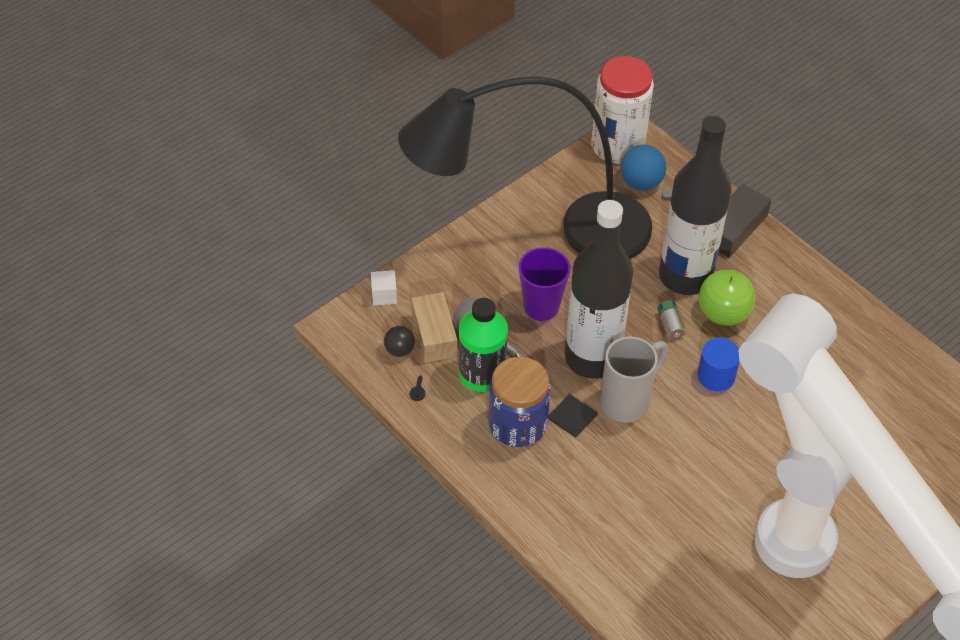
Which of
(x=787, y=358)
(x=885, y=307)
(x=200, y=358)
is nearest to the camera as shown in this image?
(x=787, y=358)

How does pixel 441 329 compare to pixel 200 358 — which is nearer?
pixel 441 329

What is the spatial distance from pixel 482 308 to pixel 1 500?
144.9 cm

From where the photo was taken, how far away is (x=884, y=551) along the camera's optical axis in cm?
202.7

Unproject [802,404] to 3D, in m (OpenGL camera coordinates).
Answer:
(0.348, -0.091, -1.759)

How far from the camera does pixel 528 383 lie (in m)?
2.044

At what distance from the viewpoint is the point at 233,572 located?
3.038 metres

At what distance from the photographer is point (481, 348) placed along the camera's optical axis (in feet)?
6.836

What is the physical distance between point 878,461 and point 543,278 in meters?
0.646

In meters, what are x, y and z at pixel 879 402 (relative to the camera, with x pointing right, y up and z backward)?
(0.529, -0.109, -2.161)

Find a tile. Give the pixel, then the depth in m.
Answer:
(572, 415), 2.136 m

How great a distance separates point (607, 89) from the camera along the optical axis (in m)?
2.301

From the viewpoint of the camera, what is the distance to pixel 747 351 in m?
1.757

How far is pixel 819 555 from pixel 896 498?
279mm

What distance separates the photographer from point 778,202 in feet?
11.832

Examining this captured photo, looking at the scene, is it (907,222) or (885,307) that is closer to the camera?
(885,307)

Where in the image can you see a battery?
[671,320]

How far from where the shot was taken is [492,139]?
3707 millimetres

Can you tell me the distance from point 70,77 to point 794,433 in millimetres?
2473
